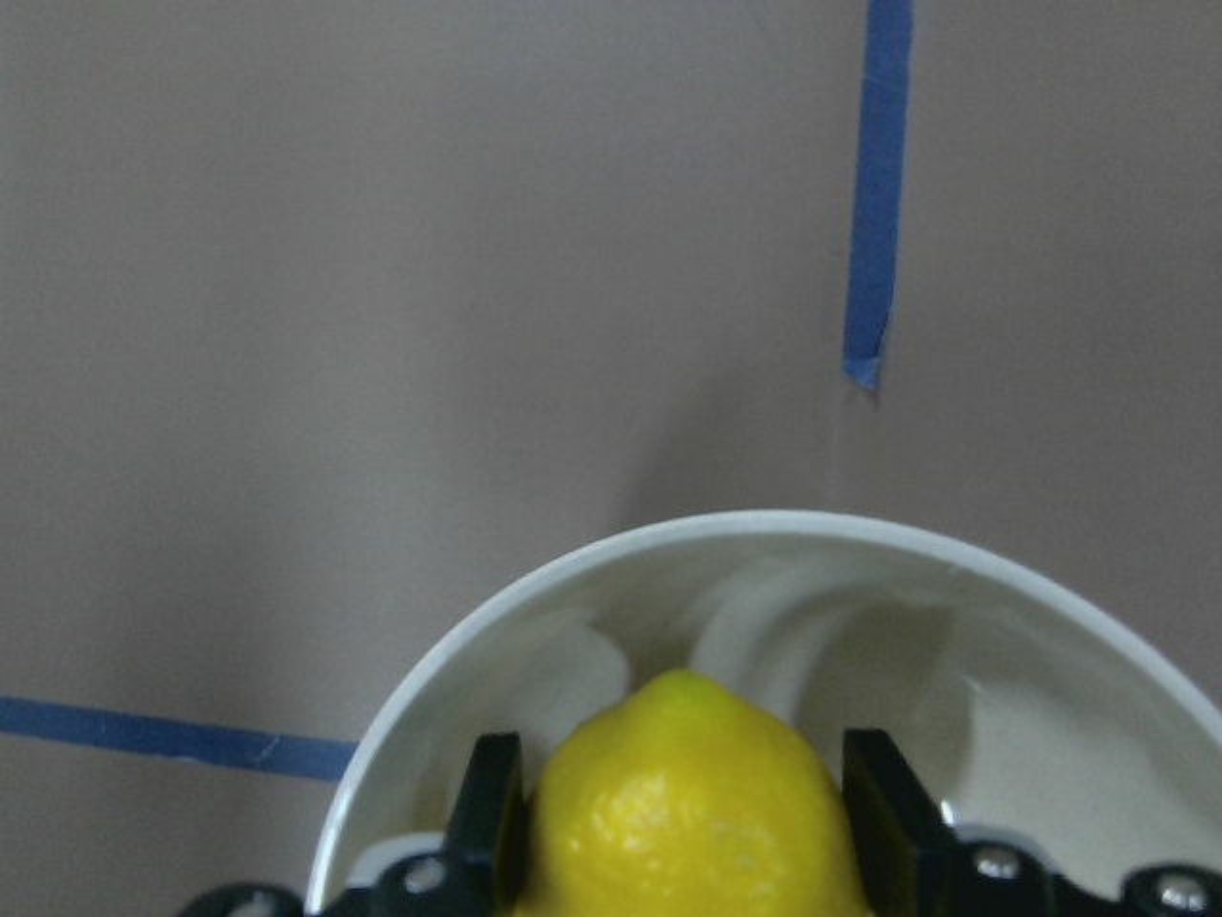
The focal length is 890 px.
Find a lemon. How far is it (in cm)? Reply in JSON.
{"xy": [684, 803], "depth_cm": 13.1}
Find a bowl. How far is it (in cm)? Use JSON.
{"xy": [1045, 725], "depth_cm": 18.5}
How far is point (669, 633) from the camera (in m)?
0.185
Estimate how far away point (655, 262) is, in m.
0.203
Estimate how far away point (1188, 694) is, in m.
0.175
